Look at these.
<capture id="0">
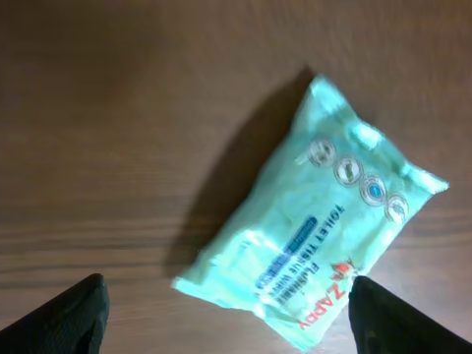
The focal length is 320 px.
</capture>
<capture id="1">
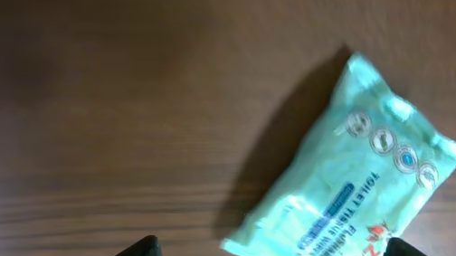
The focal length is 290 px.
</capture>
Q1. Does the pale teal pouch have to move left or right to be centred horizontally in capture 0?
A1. Left.

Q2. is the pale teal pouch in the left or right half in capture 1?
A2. Right.

